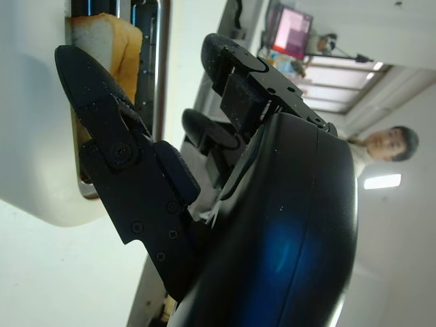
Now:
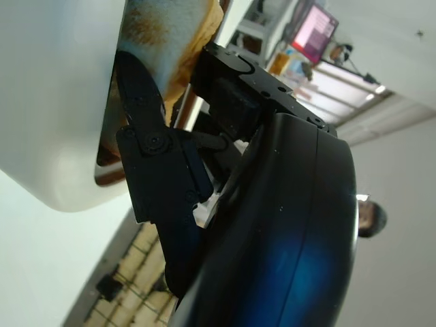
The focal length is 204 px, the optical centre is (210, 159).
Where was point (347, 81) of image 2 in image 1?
[341, 67]
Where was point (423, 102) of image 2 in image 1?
[425, 65]
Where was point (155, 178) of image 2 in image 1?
moved
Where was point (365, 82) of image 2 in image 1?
[358, 63]
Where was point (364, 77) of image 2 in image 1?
[356, 58]
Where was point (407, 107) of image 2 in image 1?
[410, 75]
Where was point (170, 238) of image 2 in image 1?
on the gripper
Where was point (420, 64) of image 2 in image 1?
[409, 30]
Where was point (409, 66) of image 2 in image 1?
[398, 36]
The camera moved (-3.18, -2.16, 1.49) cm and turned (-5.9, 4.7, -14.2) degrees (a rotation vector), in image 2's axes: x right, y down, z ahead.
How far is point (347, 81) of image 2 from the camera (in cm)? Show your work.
Same point in image 1: (341, 67)
Lens distortion: small
With the camera's turn undone = (341, 67) rotated by (5.9, -4.7, 14.2) degrees = (344, 80)
Parallax in x = 344 - 347 = -3 px, too small to triangulate
Depth ≈ 327.2 cm
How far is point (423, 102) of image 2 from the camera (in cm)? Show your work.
Same point in image 1: (425, 65)
Lens distortion: too large to triangulate
Depth ≈ 296.8 cm
